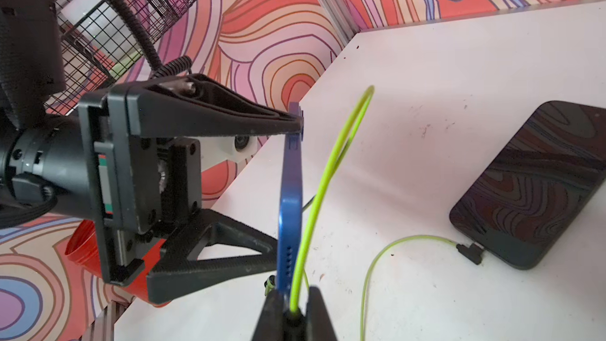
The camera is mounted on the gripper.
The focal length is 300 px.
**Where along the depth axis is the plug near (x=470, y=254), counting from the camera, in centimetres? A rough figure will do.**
About 25 centimetres

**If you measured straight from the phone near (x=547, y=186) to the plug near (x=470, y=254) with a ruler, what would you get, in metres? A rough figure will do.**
About 0.08 metres

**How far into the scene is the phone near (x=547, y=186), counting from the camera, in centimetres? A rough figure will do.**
About 25 centimetres

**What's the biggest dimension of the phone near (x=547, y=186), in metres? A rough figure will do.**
About 0.15 metres

